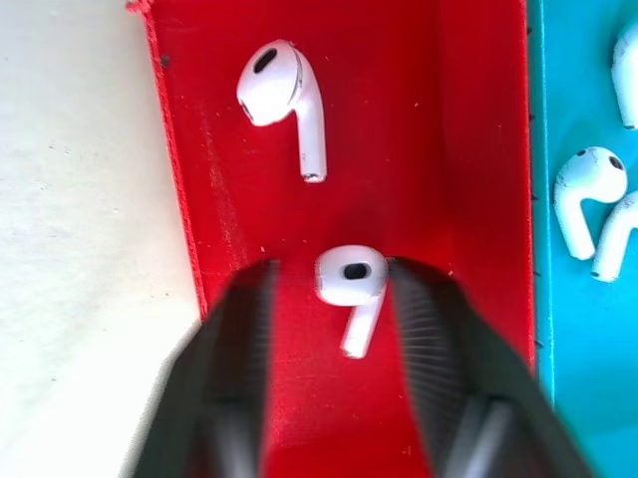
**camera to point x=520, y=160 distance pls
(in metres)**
roughly 0.090 m

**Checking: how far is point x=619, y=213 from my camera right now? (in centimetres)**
roughly 12.4 cm

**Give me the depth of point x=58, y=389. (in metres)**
roughly 0.127 m

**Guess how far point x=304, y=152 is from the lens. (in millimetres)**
roughly 105 mm

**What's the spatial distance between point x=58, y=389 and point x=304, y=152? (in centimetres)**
roughly 11.1 cm

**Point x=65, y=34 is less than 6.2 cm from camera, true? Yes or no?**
no

